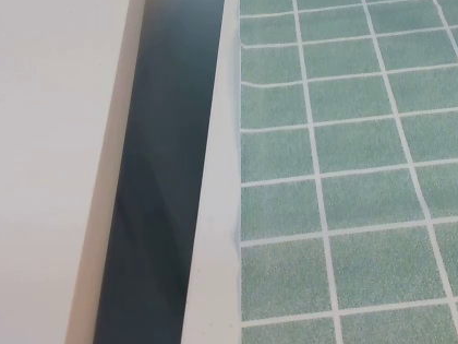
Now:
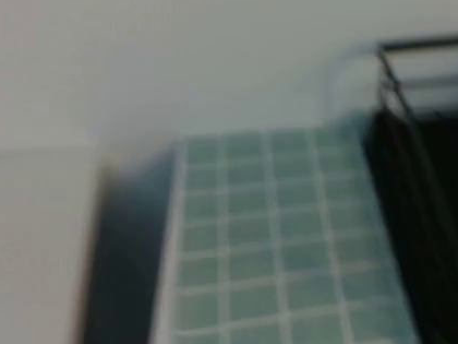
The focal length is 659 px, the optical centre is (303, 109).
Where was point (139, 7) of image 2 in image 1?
out of view
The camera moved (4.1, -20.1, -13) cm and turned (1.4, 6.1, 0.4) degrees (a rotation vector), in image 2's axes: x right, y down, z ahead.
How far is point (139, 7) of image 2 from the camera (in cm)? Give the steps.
In image 1: out of view, so can't triangulate
Depth by eye ≈ 60.5 cm
